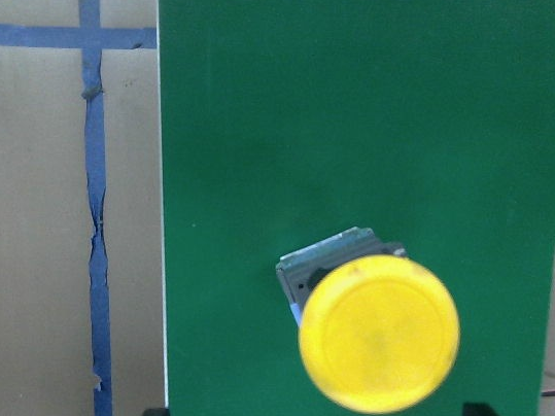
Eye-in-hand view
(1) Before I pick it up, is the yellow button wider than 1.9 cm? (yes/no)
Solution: Yes.
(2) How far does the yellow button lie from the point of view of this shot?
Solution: 13.7 cm.
